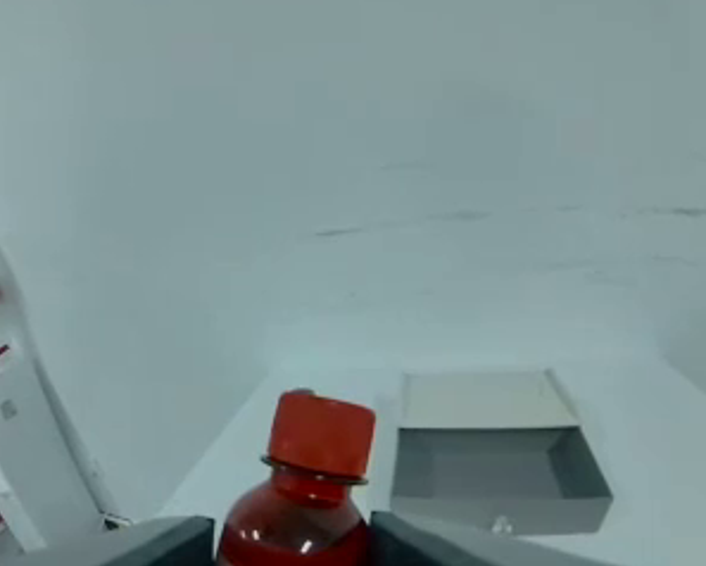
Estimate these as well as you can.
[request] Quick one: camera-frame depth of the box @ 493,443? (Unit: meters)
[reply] 0.407
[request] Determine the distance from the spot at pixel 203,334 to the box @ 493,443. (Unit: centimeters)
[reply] 61.2
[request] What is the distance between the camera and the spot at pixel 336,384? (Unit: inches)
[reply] 26.0
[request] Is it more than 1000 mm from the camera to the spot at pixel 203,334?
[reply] No
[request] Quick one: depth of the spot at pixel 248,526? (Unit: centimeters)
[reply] 8.2
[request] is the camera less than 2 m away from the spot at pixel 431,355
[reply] Yes
